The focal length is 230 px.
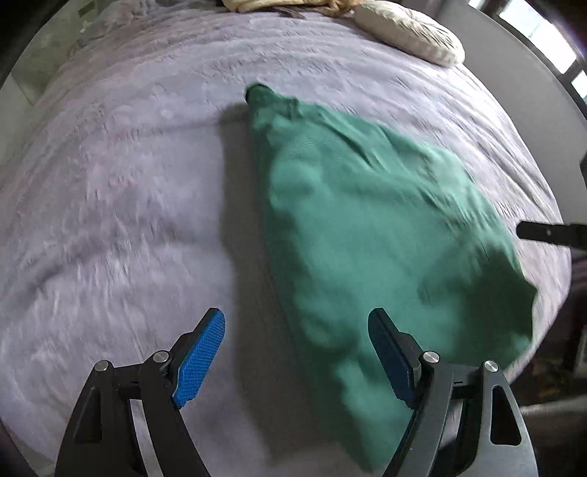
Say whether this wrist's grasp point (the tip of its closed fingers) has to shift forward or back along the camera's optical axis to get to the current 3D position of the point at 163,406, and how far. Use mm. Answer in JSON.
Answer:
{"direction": "back", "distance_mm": 85}

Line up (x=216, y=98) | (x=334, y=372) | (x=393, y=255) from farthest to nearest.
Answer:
1. (x=216, y=98)
2. (x=393, y=255)
3. (x=334, y=372)

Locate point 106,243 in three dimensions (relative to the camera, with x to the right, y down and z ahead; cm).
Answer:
(-18.2, -0.5, 16.2)

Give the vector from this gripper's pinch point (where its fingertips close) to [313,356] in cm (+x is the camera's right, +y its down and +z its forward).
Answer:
(1.1, 3.1, -0.4)

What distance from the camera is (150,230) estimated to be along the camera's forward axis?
17.4 centimetres

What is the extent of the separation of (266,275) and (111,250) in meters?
0.15

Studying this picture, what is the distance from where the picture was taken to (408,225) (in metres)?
0.16

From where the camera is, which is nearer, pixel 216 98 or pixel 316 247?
pixel 316 247

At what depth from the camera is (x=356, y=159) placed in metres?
0.18

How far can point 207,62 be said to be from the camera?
0.26 m

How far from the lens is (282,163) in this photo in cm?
16.6

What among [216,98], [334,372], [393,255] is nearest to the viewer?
[334,372]

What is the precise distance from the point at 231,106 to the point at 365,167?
185mm

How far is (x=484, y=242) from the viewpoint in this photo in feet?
0.55

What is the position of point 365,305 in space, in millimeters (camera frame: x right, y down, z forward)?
(43, 36, 134)

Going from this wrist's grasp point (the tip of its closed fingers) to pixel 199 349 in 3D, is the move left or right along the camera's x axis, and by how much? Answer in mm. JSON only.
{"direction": "left", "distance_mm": 39}

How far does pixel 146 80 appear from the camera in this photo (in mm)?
230

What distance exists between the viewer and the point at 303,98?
0.822 feet

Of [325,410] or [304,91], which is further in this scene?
[304,91]

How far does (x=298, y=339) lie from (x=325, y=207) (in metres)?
0.09

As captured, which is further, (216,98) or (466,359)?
(216,98)

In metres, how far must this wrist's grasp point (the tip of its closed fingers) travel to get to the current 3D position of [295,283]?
0.02

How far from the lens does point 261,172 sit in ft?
0.57

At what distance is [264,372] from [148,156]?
9.50 inches

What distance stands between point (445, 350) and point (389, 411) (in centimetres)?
6.5

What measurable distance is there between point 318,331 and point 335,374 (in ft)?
0.10

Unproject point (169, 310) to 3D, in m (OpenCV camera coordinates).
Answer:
(-0.100, 0.050, 0.155)
